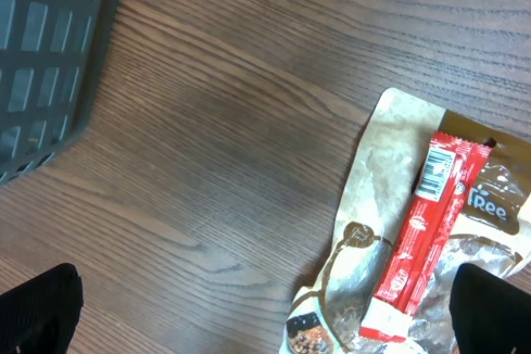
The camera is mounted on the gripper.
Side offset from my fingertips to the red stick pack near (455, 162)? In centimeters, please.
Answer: Maybe 12 cm right.
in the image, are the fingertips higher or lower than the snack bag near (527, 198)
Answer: The fingertips are lower in the image.
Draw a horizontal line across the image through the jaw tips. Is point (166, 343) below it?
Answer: Yes.
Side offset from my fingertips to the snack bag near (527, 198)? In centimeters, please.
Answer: Maybe 18 cm right.
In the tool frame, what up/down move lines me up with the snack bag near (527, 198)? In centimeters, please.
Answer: The gripper should go 5 cm down.
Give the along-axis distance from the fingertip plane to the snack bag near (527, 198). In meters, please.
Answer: It's 0.12 m.
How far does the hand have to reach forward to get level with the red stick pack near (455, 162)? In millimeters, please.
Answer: Something like 123 mm.
